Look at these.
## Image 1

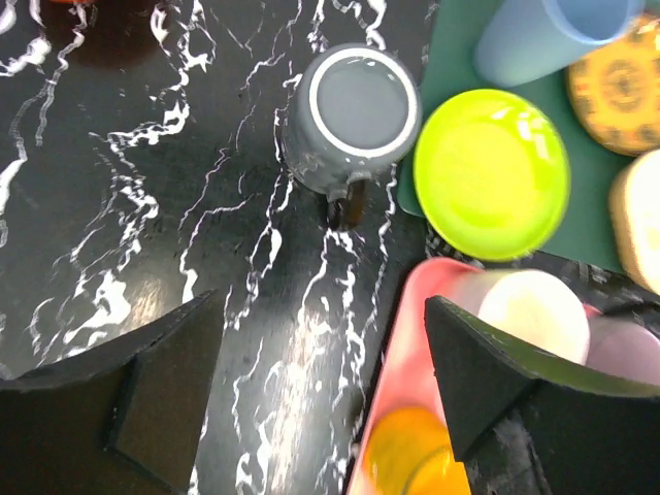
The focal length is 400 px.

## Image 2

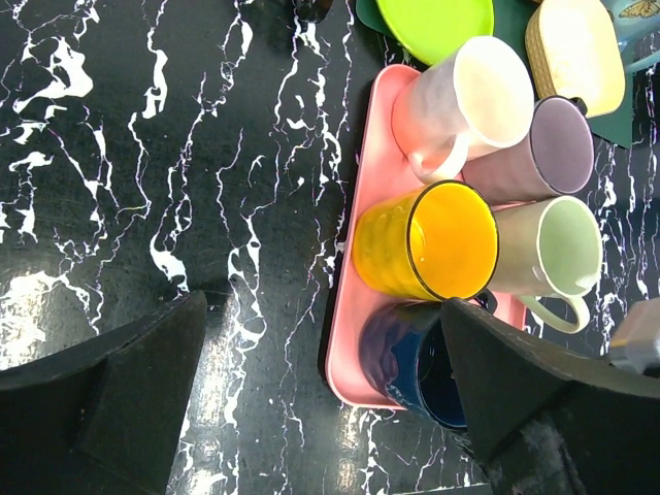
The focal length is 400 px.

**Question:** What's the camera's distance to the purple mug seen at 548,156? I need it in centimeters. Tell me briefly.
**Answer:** 34.0 centimeters or so.

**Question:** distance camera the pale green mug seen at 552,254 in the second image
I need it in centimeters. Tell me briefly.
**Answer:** About 38.0 centimeters from the camera.

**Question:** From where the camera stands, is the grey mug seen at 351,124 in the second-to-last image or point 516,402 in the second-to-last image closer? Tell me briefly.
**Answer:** Point 516,402 in the second-to-last image, I think.

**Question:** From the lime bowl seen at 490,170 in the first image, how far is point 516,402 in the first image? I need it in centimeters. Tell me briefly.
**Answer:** 31.5 centimeters

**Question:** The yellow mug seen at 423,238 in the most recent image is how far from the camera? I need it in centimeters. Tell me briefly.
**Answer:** 36.4 centimeters.

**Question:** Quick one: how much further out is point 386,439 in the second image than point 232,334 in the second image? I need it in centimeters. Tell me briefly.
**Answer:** Looks like 5.2 centimeters.

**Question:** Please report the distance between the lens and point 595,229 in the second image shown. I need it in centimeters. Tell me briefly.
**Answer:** 35.6 centimeters, roughly.

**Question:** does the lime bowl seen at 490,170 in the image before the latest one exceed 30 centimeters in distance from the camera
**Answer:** yes

